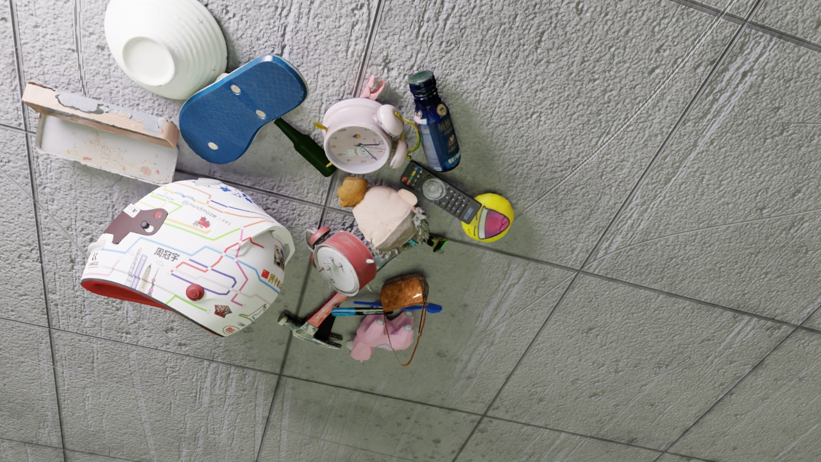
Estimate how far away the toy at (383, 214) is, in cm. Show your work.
Endpoints: (340, 201), (418, 201)
Actual span ≈ 13.3 cm
Span in the image = 418 − 340 = 78 px
Focal length ≈ 590 px
Distance = focal length × actual span / span in the image = 590 × 13.3 / 78 = 100.6 cm
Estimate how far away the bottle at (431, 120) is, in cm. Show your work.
Endpoints: (416, 72), (449, 170)
Actual span ≈ 16.0 cm
Span in the image = √((449 − 416)² + (170 − 72)²) = 103 px
Distance = focal length × actual span / span in the image = 590 × 16.0 / 103 = 91.7 cm
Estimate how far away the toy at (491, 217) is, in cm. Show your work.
Endpoints: (500, 195), (477, 241)
Actual span ≈ 8.9 cm
Span in the image = √((500 − 477)² + (241 − 195)²) = 51 px
Distance = focal length × actual span / span in the image = 590 × 8.9 / 51 = 103.0 cm
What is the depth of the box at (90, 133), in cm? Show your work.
Endpoints: (22, 99), (177, 143)
Actual span ≈ 25.3 cm
Span in the image = √((177 − 22)² + (143 − 99)²) = 161 px
Distance = focal length × actual span / span in the image = 590 × 25.3 / 161 = 92.7 cm
